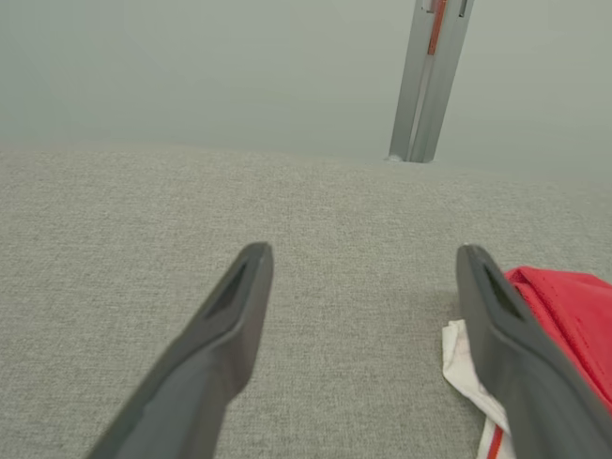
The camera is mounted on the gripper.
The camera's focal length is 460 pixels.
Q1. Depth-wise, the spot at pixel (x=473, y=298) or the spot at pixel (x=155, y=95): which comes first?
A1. The spot at pixel (x=473, y=298).

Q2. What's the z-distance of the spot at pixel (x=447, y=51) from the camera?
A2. ~26.7 inches.

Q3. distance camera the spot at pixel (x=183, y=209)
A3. ~13.1 inches.

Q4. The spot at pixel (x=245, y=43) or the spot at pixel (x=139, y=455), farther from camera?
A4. The spot at pixel (x=245, y=43).

